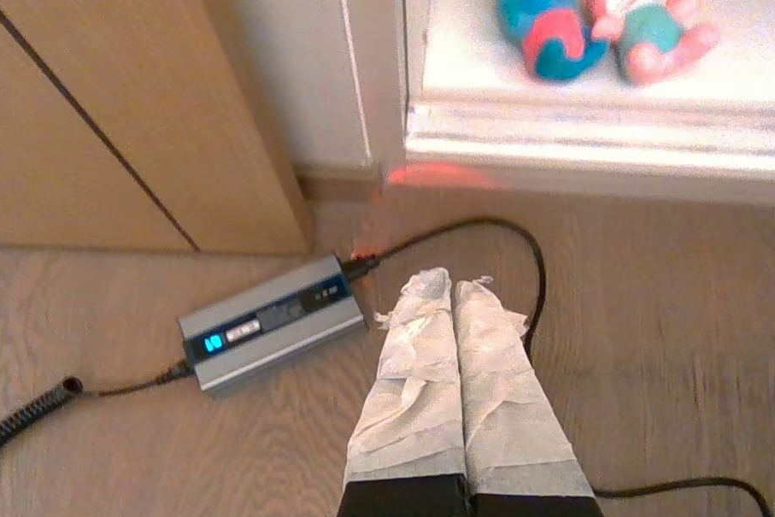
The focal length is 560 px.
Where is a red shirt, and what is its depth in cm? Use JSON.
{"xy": [553, 31], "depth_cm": 70.5}
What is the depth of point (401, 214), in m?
0.803
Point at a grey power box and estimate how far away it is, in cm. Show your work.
Pixel: (273, 323)
Endpoints: (186, 359), (350, 287)
Apparent span = √((350 − 186)² + (359 − 287)²) = 179 px
Physical span ≈ 22.2 cm
Depth = focal length × physical span / apparent span = 560 × 22.2 / 179 = 69.5 cm
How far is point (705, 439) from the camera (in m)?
0.676
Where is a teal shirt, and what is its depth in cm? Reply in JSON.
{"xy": [653, 38], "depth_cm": 70.4}
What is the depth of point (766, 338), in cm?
71.7
